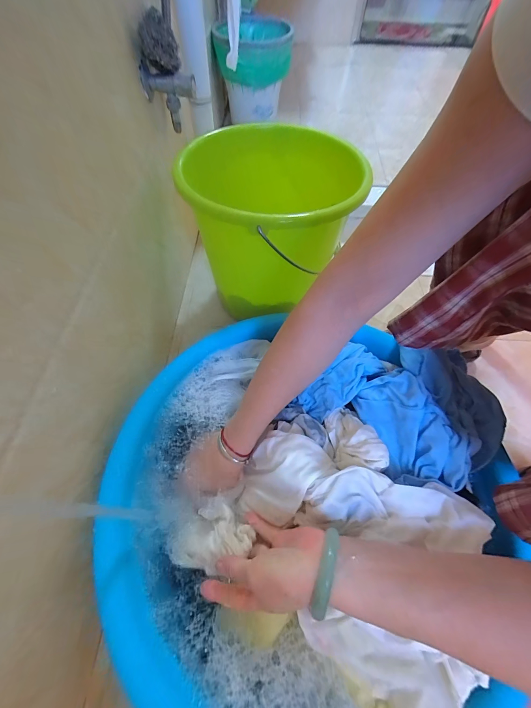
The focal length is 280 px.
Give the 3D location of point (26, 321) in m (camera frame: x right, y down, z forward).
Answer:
(-0.215, -0.030, 0.253)

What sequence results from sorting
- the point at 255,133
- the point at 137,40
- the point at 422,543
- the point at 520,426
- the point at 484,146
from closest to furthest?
the point at 484,146 < the point at 422,543 < the point at 137,40 < the point at 255,133 < the point at 520,426

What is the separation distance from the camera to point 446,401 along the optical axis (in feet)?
1.207

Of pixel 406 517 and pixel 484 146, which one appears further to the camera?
pixel 406 517

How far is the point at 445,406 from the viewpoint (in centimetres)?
36.6

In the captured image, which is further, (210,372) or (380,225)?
(210,372)

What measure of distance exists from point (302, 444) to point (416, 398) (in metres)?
0.142

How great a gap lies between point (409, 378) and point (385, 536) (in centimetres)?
17.2

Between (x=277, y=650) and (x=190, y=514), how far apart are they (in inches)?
6.25

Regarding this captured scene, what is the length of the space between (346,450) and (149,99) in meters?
0.626

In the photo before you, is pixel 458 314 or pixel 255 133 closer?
pixel 458 314

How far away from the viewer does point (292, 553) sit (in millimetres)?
249

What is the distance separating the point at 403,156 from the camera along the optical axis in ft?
3.429

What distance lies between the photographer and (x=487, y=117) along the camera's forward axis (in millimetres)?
178

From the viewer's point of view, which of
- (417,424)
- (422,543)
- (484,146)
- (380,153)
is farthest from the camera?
(380,153)

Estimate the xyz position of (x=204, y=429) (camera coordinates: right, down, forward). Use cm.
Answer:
(-8.6, 10.6, 39.7)

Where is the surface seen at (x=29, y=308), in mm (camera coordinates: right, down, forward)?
(-215, -42, 257)

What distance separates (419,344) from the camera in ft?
1.130

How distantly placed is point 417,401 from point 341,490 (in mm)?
134

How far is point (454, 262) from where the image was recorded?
28.1cm

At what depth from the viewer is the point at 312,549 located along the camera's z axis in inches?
9.79

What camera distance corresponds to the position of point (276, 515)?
1.079 ft

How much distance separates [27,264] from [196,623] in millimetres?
388
